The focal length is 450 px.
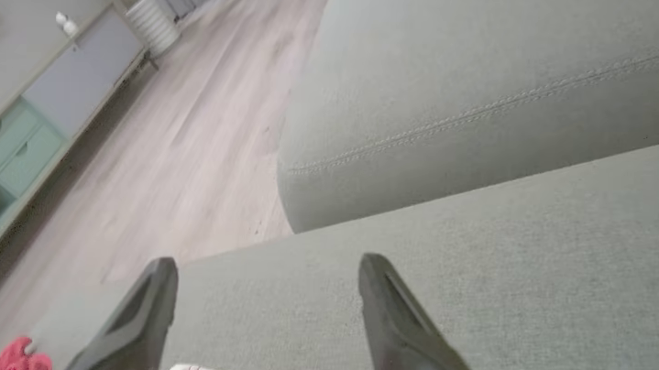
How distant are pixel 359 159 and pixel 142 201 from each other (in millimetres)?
1306

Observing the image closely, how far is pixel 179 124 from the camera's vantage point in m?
2.023

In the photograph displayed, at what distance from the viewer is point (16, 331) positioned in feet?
4.682

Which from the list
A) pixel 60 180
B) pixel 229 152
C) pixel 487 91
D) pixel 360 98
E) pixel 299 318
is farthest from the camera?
pixel 60 180

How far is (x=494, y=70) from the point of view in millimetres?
491

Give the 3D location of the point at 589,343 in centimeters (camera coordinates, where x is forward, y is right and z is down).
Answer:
(22.9, 12.5, 7.7)

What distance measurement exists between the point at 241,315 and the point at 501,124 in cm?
31.2

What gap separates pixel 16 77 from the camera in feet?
8.107

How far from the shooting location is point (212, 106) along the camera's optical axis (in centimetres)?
194.8

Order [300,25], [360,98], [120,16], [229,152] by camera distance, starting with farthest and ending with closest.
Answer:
[120,16]
[300,25]
[229,152]
[360,98]

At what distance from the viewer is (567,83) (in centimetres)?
45.1

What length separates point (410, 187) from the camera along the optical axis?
0.529 metres

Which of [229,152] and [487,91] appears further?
[229,152]

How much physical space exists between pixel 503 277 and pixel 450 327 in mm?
45

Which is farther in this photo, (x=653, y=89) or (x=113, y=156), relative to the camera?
(x=113, y=156)

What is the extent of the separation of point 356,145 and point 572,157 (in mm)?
214

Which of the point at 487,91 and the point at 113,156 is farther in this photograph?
the point at 113,156

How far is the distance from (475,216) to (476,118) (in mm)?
176

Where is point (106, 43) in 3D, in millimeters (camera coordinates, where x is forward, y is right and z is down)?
(2685, -1358, -872)

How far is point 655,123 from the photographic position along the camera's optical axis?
437 millimetres

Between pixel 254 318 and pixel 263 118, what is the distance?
50.57 inches

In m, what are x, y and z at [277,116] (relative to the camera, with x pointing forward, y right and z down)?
(1.537, -0.179, -0.227)

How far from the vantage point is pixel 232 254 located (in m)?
0.470
